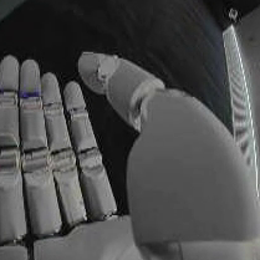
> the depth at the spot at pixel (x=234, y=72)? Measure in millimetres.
2259 mm
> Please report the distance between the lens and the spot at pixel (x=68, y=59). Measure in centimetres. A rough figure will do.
68 cm
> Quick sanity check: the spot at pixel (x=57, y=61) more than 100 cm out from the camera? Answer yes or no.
No
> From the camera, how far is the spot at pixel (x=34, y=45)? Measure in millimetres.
546 mm
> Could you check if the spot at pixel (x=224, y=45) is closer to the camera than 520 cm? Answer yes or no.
Yes
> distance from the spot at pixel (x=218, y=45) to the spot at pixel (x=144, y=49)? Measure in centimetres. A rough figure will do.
200 cm
